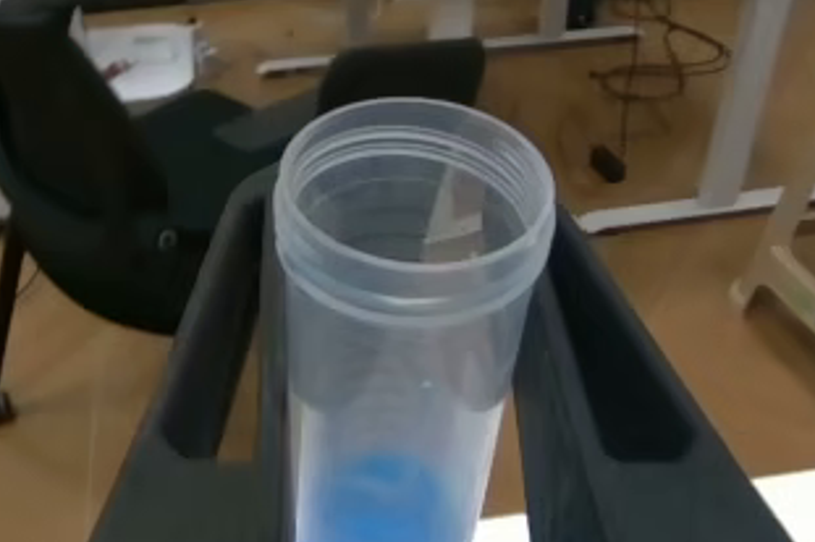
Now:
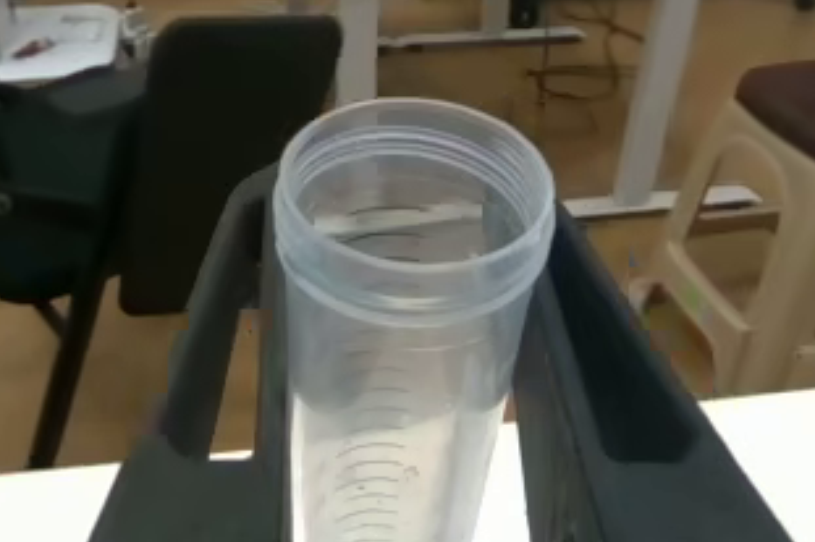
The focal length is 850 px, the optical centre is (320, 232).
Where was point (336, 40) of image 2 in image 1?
[481, 62]
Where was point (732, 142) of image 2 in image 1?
out of view
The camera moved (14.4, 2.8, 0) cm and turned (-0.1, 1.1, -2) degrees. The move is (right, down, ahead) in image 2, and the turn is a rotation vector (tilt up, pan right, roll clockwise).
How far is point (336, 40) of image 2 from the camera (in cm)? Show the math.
Match in image 1: (481, 62)
Lens distortion: small
Corrected for the turn = (481, 62) rotated by (0.1, -1.1, 2) degrees = (470, 66)
Shift in x = 470 - 336 = 134 px
Pixels from centre = 470 - 320 = 150 px
Depth = (focal length * move right - pixels from centre * move ahead) / shift = (850 * 14.4 - 150 * 0) / 134 = (12240 - 0) / 134 = 12240 / 134 = 91.3 cm
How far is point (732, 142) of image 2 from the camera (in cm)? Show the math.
Match in image 1: out of view, so can't triangulate
Estimated depth ~ 128.2 cm
